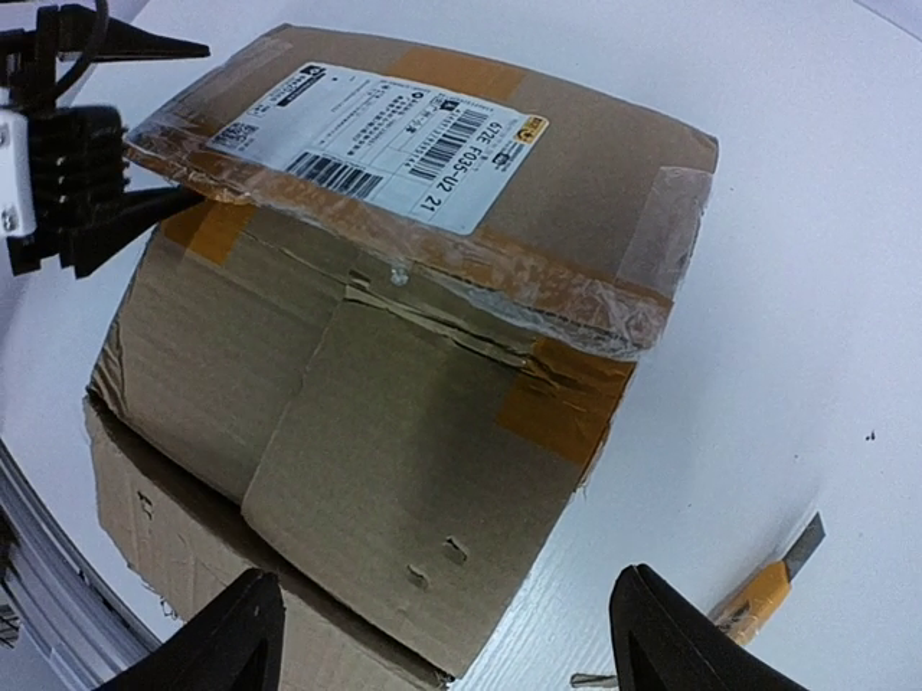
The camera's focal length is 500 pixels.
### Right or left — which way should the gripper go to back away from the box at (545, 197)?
left

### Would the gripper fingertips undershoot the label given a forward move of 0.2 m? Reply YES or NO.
NO

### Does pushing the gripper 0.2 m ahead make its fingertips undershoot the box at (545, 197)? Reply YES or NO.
NO

